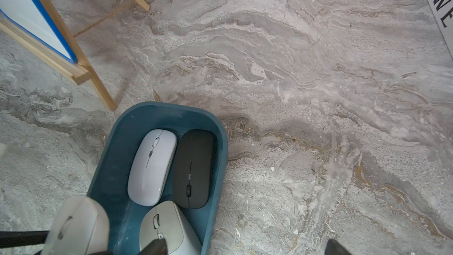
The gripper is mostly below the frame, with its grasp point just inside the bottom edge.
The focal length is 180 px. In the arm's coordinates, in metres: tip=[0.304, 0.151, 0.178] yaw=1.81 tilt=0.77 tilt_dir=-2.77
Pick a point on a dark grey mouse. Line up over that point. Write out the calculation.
Dark grey mouse: at (194, 151)
Going straight down, the gripper lands at: (263, 221)
Error right in the image: about -0.096 m
Error up in the image: about 0.090 m
Image right, in the arm's axes = (cos(yaw), sin(yaw)) = (cos(1.81), sin(1.81)) = (-0.237, 0.972)
Image up, in the arm's axes = (-sin(yaw), cos(yaw)) = (-0.972, -0.237)
Move = error right * image right + error up * image up = -0.096 * (-0.237, 0.972) + 0.090 * (-0.972, -0.237) = (-0.065, -0.115) m
New position = tip + move = (0.304, 0.151) + (-0.065, -0.115) = (0.239, 0.036) m
Distance to move = sqrt((-0.065)^2 + (-0.115)^2) = 0.132 m
Lined up already (within 0.02 m)? 0.132 >= 0.02, so no
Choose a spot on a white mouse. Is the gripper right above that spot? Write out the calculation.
White mouse: at (155, 152)
Going straight down, the gripper lands at: (263, 221)
Error right in the image: about -0.158 m
Error up in the image: about 0.091 m
Image right, in the arm's axes = (cos(yaw), sin(yaw)) = (cos(1.81), sin(1.81)) = (-0.237, 0.972)
Image up, in the arm's axes = (-sin(yaw), cos(yaw)) = (-0.972, -0.237)
Move = error right * image right + error up * image up = -0.158 * (-0.237, 0.972) + 0.091 * (-0.972, -0.237) = (-0.051, -0.175) m
New position = tip + move = (0.304, 0.151) + (-0.051, -0.175) = (0.253, -0.024) m
Distance to move = sqrt((-0.051)^2 + (-0.175)^2) = 0.182 m
Lined up (within 0.02 m)? 0.182 >= 0.02, so no
